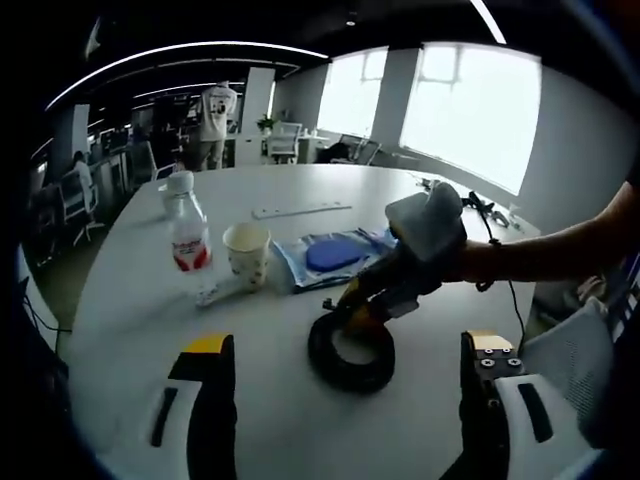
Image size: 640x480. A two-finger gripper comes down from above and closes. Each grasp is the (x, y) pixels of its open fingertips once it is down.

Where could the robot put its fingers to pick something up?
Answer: [[219, 255], [276, 250]]

